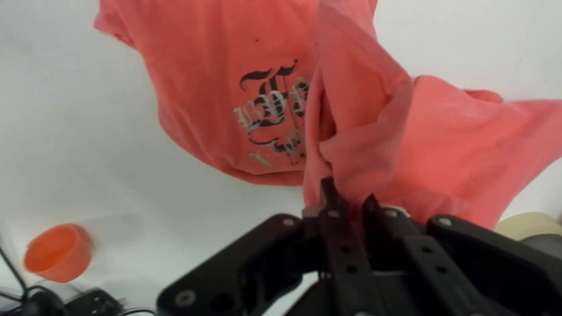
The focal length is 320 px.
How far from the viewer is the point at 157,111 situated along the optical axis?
294 millimetres

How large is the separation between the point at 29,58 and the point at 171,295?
298 millimetres

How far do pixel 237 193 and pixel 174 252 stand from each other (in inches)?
5.13

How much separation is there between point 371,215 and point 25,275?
487 mm

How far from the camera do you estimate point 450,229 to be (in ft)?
0.376

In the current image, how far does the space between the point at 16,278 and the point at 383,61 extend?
514 millimetres

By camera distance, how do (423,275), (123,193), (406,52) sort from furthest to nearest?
(123,193), (406,52), (423,275)

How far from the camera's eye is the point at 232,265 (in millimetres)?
97

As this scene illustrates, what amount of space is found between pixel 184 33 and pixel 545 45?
343mm

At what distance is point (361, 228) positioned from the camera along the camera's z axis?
14.4cm

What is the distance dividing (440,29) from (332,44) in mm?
203

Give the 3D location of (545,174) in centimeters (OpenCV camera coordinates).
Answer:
(33.2, 2.0, 40.6)

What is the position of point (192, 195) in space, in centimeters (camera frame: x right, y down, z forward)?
(-10.6, 4.4, 37.9)

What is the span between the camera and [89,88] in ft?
0.980

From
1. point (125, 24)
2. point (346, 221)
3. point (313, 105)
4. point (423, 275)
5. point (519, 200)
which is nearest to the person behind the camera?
point (423, 275)

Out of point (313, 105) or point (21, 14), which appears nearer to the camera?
point (313, 105)

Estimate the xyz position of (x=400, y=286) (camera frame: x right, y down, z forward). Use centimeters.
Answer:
(3.3, 3.6, 9.1)

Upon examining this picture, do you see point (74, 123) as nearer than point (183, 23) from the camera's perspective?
No

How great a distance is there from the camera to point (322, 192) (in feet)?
0.504

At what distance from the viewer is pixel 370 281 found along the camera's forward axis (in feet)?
0.274

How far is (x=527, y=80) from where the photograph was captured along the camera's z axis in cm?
33.6

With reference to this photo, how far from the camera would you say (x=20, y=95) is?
296mm

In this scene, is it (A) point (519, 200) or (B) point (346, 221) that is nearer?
(B) point (346, 221)
